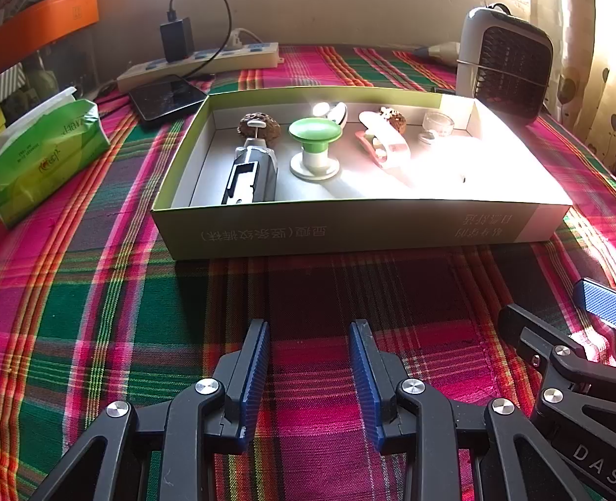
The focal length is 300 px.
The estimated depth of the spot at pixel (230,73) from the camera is 35.9 cm.
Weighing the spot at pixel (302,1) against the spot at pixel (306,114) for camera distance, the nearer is the spot at pixel (306,114).
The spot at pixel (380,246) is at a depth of 15.2 cm.
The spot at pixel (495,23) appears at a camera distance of 19.8 cm.
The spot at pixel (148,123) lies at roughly 25.4 cm from the camera.
